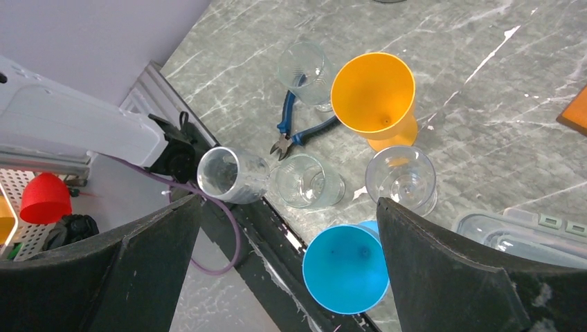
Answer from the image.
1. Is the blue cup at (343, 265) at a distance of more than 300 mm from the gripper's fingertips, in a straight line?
nope
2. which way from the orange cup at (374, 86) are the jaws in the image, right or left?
left
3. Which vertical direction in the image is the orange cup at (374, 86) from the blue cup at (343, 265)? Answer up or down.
up
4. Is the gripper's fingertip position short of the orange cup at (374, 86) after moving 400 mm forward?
nope
